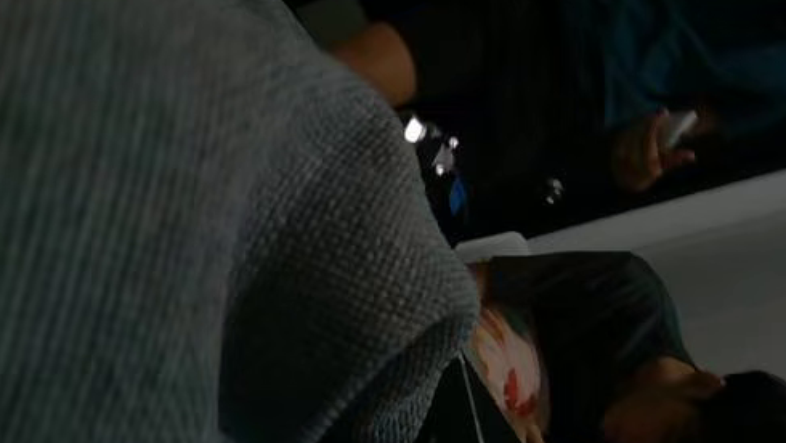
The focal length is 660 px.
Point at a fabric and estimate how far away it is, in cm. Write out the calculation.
Location: (605, 318)
Endpoints: (549, 376), (678, 327)
Span in the image = sqrt((678 - 549)^2 + (376 - 327)^2) = 138 px
True span ≈ 19.7 cm
Depth = focal length * true span / span in the image = 660 * 19.7 / 138 = 94.2 cm
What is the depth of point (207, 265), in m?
0.06
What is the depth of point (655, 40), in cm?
92.9
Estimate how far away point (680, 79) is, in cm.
93.8
